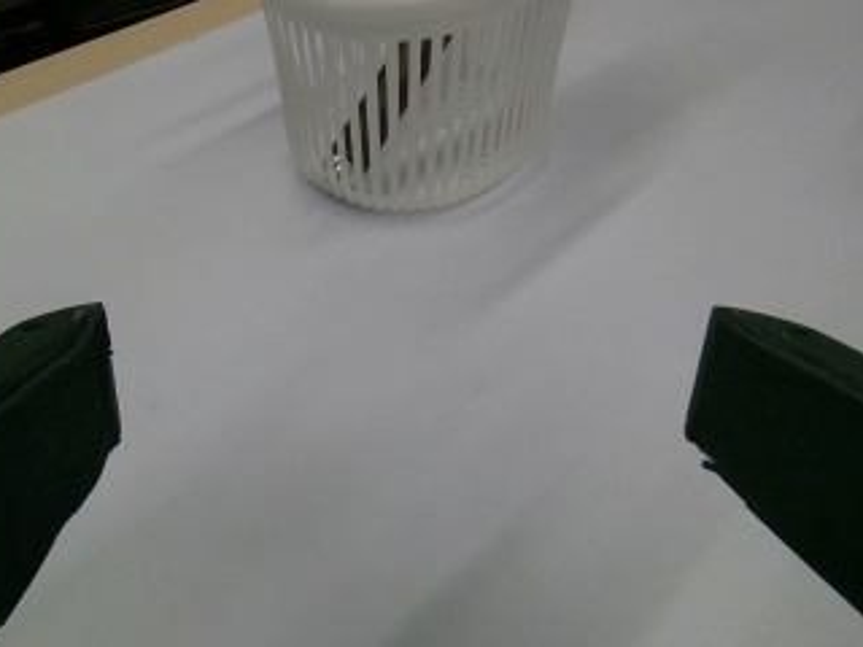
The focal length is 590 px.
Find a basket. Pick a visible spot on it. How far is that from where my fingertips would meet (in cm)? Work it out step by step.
Where the fingertips would meet: pixel (413, 334), depth ≈ 11.2 cm
Basket: pixel (416, 103), depth ≈ 20.9 cm
Forward = object depth - fingertip depth = 20.9 - 11.2 = 9.7 cm
Right of the fingertips ≈ 1.0 cm
Down from the fingertips ≈ -8.1 cm
Distance = √(forward² + right² + down²) = √(9.7² + 1.0² + (-8.1)²) = 12.7 cm
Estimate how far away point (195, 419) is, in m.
0.195
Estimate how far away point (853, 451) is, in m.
0.066
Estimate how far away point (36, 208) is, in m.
0.269
